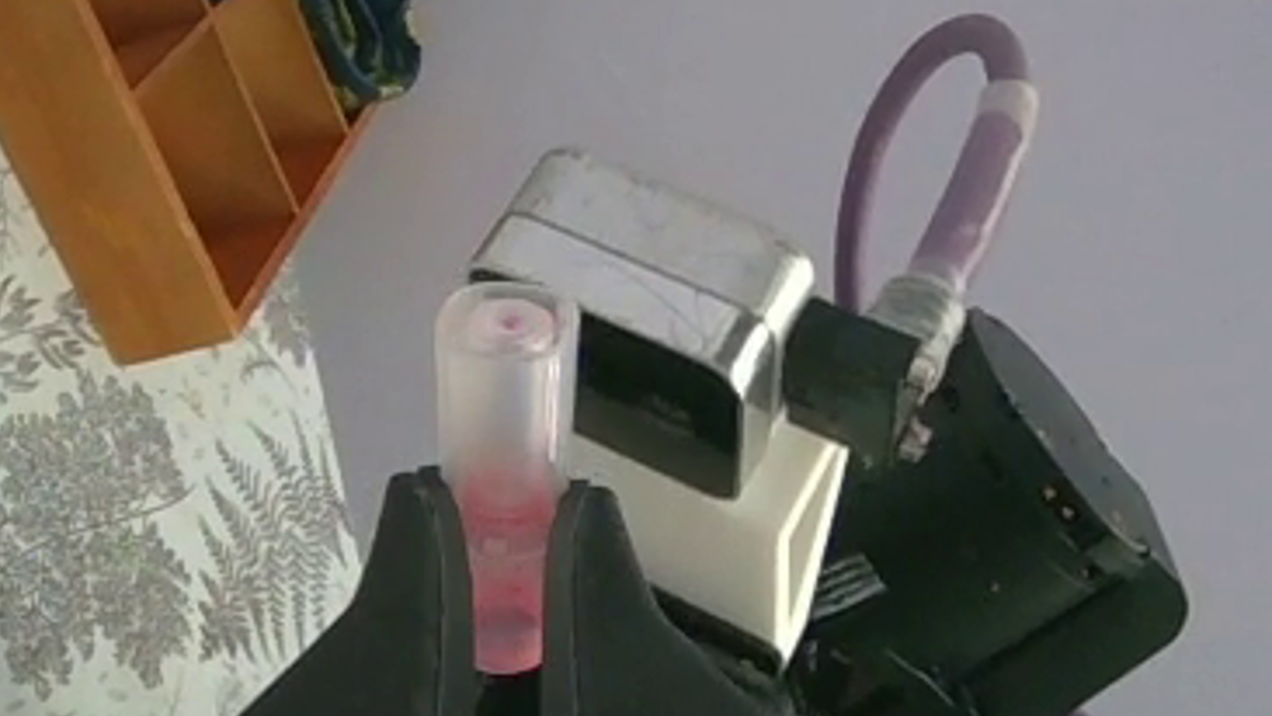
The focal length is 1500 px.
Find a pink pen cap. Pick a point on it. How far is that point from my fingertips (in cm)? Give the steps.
Where the fingertips would meet: at (524, 514), depth ≈ 14.9 cm
Pink pen cap: at (502, 324), depth ≈ 12.9 cm
Ahead = object depth − fingertip depth = 12.9 − 14.9 = -2.0 cm
Right of the fingertips ≈ -0.2 cm
Down from the fingertips ≈ -1.9 cm
Total distance = √(ahead² + right² + down²) = √((-2.0)² + (-0.2)² + (-1.9)²) = 2.8 cm
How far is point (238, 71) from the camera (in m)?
0.618
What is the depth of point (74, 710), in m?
0.456
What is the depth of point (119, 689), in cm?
48.0
